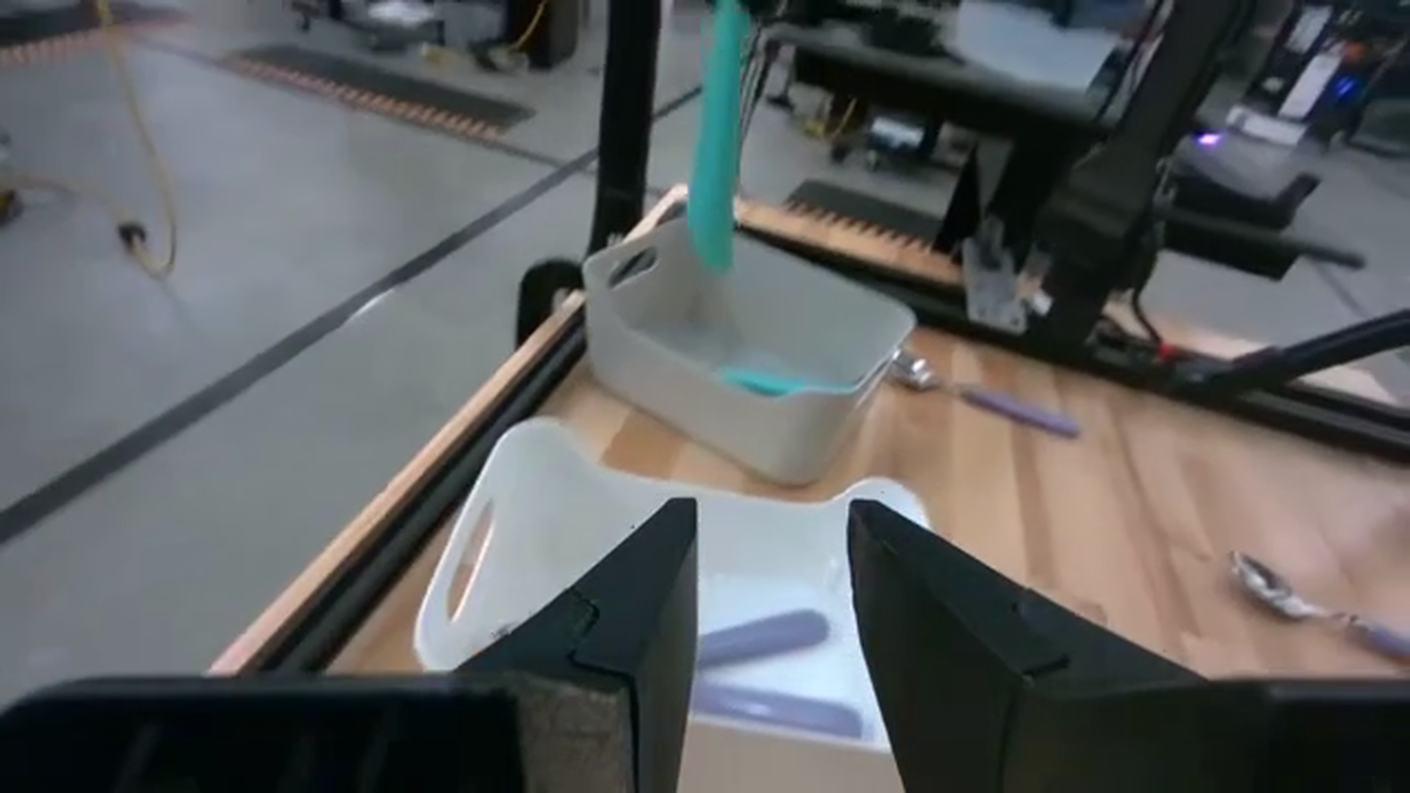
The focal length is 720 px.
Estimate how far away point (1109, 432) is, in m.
0.555
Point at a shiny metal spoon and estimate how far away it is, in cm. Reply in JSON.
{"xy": [1265, 584], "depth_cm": 43.3}
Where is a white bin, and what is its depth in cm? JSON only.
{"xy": [776, 318], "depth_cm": 52.7}
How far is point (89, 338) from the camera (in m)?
1.681
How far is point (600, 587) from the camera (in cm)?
7.5
